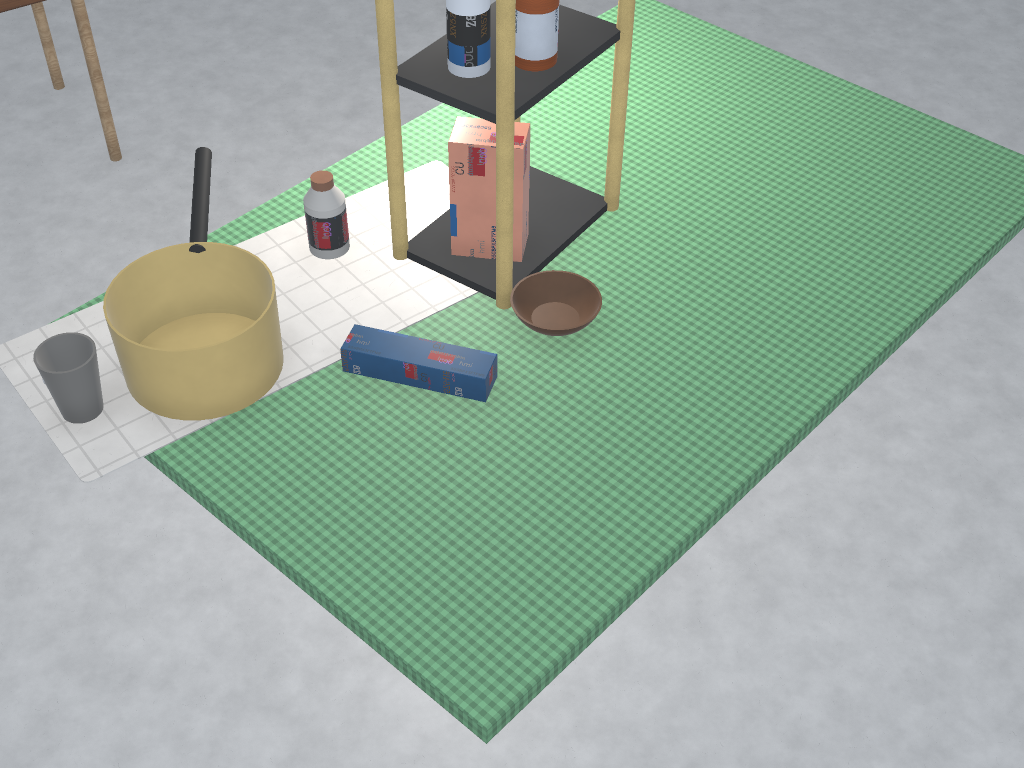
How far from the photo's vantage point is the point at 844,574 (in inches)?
86.21

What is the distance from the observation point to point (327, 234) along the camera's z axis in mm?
1726

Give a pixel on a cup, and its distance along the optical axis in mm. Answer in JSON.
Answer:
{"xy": [73, 385], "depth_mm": 1477}

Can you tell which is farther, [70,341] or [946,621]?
[946,621]

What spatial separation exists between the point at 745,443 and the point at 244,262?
0.650 m

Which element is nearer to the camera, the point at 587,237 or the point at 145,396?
the point at 145,396

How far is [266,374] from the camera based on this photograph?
155.2cm

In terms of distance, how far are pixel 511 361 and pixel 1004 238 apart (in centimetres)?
74.2

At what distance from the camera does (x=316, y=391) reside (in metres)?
1.574

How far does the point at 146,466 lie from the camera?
2353 mm

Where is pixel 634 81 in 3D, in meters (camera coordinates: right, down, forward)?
(0.199, -0.492, 2.095)

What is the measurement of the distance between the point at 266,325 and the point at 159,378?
136 millimetres

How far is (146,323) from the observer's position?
5.329 ft

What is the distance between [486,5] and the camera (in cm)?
150.4

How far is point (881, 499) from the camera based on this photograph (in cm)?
231.1

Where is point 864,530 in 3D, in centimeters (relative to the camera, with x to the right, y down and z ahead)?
(61.8, 25.7, 225.9)

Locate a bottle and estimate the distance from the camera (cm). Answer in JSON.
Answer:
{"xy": [326, 217], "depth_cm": 170.6}

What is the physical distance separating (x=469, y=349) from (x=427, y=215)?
1.089ft

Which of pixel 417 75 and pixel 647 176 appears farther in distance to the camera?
pixel 647 176
